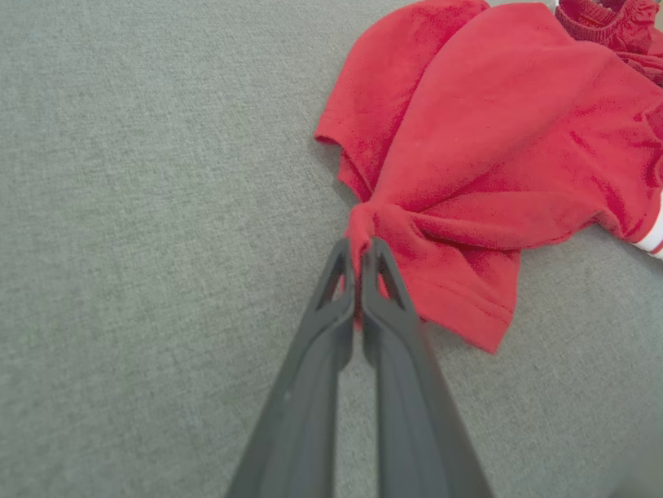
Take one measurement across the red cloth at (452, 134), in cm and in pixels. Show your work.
Real size ≈ 16.8 cm
Edges: (348, 54), (576, 230)
Size in pixels = sqrt((576 - 348)^2 + (230 - 54)^2) = 288 px
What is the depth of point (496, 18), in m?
0.26
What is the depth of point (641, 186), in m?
0.27
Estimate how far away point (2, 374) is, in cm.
11.5
